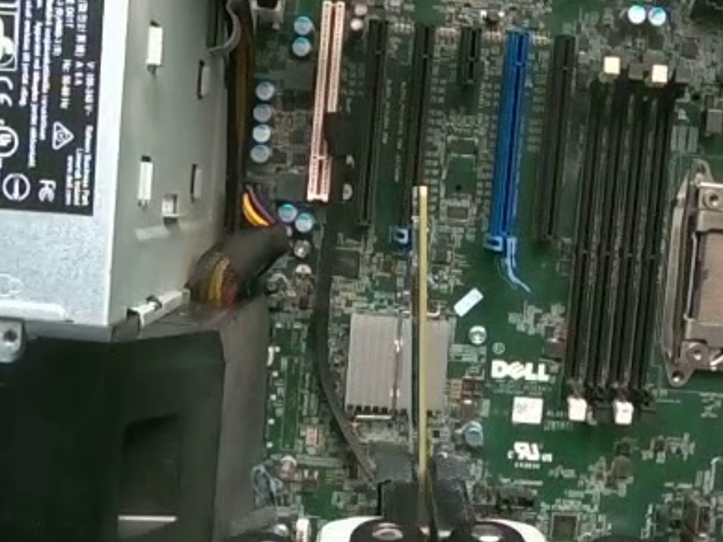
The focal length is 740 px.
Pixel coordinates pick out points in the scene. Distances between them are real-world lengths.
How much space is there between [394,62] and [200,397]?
18.1 centimetres

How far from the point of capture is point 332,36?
1.018ft

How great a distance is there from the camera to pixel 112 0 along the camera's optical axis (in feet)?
0.595

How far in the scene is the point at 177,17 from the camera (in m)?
0.231

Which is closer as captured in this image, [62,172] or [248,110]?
[62,172]

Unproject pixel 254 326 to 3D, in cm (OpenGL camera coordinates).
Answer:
(-4.1, -2.1, -28.1)

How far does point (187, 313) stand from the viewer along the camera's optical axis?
240 millimetres

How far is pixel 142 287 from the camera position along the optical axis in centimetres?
21.8

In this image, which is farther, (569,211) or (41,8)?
(569,211)

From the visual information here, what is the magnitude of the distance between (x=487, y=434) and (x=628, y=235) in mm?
111

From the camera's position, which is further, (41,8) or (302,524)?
(302,524)

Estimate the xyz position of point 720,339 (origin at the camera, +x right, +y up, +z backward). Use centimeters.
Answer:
(16.2, -3.1, -33.0)

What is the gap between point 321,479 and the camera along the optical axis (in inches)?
13.60

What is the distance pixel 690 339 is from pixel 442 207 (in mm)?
127

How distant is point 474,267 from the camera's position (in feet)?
1.096

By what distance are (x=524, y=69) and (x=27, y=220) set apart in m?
0.216

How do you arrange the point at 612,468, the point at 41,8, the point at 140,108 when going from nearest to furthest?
the point at 41,8 → the point at 140,108 → the point at 612,468

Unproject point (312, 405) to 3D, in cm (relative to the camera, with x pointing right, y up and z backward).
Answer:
(-2.3, -6.1, -34.2)

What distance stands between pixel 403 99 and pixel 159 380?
17.9 centimetres

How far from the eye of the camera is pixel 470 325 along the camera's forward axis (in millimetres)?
337

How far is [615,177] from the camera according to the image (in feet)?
1.069

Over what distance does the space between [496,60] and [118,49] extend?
0.626ft

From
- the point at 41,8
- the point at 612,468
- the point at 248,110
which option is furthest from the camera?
the point at 612,468
